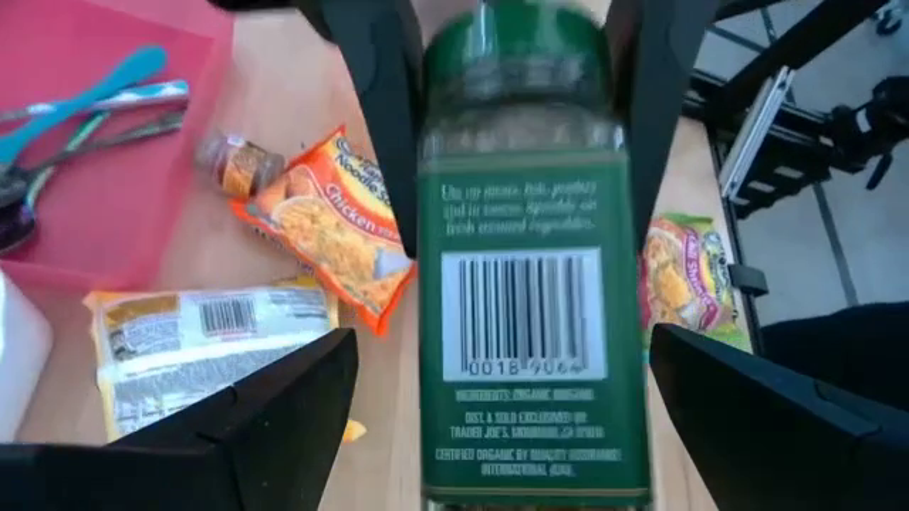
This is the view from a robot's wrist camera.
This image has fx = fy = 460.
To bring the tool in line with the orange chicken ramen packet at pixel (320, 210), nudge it left.
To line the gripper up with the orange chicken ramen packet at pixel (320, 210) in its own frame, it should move 10.9 cm to the left and 2.3 cm down.
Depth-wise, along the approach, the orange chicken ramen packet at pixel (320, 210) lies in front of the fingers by 22.4 cm.
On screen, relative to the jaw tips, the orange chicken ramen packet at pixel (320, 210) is higher.
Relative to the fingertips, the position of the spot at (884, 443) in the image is lower.
